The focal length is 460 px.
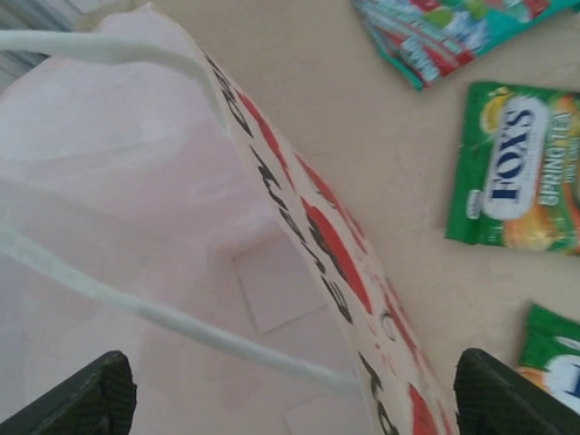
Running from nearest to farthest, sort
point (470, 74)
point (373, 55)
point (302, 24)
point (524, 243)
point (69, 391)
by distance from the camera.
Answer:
1. point (69, 391)
2. point (524, 243)
3. point (470, 74)
4. point (373, 55)
5. point (302, 24)

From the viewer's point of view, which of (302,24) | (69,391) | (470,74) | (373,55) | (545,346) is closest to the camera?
(69,391)

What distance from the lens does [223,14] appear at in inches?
19.56

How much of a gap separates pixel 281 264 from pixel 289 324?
5.1 cm

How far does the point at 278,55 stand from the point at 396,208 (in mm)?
200

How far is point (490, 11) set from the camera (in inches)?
14.36

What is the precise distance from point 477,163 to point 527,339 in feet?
0.43

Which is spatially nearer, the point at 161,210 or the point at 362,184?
the point at 161,210

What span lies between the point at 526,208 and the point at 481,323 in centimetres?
8.9

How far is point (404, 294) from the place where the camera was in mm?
357

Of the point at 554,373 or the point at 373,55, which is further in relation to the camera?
the point at 373,55

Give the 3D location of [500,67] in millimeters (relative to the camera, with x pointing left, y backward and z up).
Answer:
(-175, -379, 125)

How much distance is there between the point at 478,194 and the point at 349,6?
0.23 metres

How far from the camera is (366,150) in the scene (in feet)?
1.31

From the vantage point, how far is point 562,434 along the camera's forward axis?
0.06m

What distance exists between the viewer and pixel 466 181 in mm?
349

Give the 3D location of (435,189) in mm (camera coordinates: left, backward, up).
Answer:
(-117, -371, 23)

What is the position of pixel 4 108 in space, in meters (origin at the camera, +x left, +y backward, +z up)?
(0.113, -0.178, 0.043)

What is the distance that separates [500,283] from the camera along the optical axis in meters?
0.34

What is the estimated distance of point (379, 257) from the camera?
371mm

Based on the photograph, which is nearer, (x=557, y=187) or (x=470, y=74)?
(x=557, y=187)

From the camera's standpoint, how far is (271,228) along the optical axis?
39.4 cm

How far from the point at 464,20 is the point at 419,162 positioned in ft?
0.39
